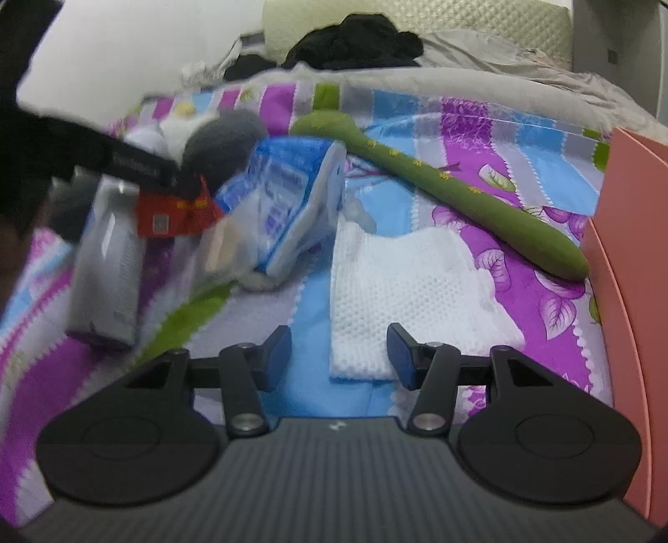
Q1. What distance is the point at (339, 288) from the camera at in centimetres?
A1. 18.7

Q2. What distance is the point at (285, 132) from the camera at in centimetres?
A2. 50.4

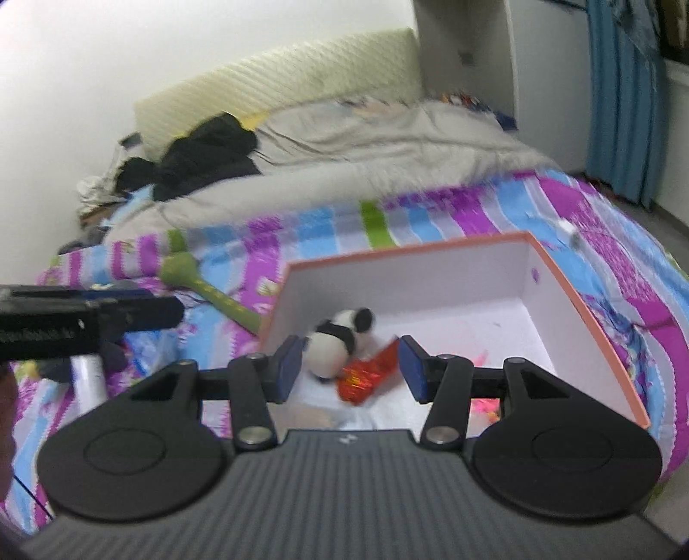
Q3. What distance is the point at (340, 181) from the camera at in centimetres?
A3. 72.3

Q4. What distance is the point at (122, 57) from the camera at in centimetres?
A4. 136.4

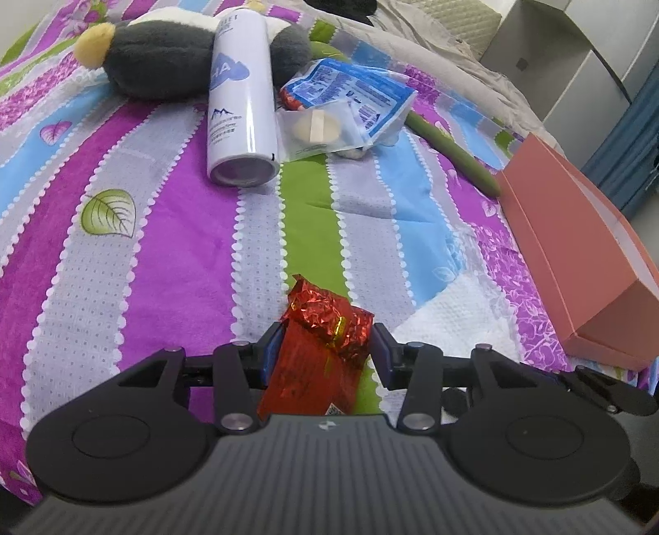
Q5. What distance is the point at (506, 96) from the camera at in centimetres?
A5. 84.3

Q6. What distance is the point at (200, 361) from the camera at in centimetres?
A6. 8.9

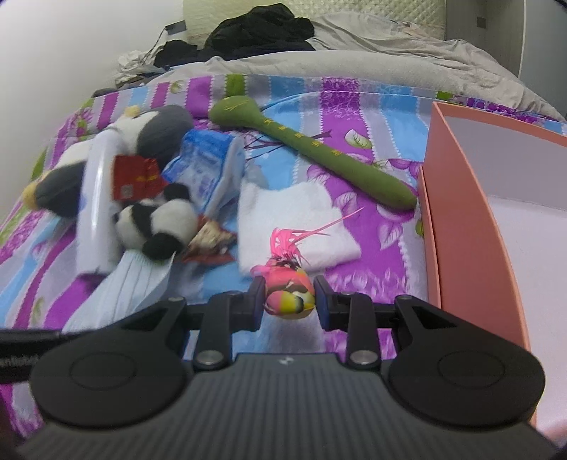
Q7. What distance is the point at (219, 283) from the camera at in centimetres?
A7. 23.2

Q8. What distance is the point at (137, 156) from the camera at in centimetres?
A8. 29.9

